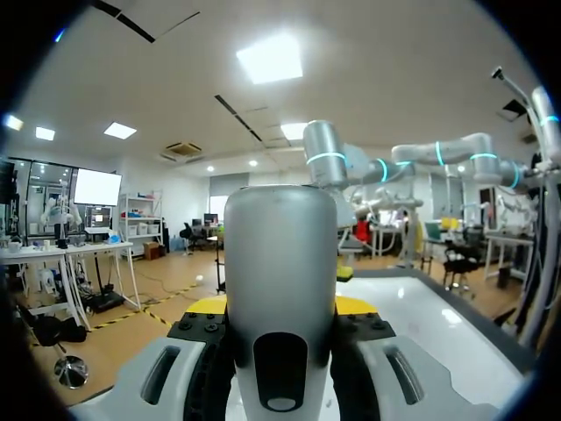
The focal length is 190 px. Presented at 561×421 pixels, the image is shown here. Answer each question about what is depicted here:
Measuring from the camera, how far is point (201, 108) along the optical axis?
2.215 m

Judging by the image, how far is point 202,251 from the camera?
496.5 cm

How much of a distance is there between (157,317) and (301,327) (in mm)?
2031

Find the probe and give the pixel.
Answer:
(280,254)

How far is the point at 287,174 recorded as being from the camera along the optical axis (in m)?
5.248

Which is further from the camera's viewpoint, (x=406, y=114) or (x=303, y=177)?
(x=303, y=177)

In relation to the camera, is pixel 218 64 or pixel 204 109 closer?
pixel 218 64

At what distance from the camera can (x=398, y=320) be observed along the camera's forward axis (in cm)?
32.4

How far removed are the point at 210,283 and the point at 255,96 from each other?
279.0cm

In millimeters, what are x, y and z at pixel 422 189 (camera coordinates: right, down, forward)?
(3988, -787, 4298)

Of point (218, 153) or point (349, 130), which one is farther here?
point (218, 153)

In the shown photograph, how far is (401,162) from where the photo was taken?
641mm

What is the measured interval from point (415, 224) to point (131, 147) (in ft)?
17.891

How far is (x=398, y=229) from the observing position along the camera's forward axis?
3.925 m

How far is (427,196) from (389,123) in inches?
120.79

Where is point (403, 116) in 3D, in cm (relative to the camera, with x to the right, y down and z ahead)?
(191.0, -162.2, 221.6)

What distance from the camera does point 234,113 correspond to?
2.495 metres

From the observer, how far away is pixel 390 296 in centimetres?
46.7
